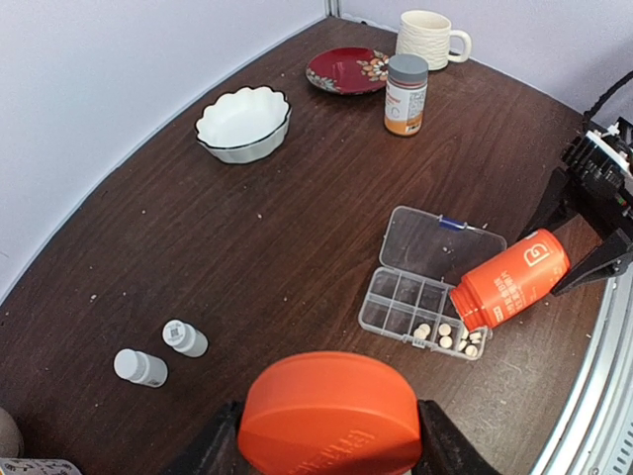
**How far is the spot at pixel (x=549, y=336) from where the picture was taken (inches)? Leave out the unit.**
12

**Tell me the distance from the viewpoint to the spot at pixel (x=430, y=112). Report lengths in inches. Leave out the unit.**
19

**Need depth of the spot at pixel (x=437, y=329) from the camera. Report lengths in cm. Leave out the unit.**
31

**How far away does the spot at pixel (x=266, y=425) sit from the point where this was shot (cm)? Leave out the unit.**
7

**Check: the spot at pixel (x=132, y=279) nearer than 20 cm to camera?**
no

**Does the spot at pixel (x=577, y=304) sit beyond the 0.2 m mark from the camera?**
yes

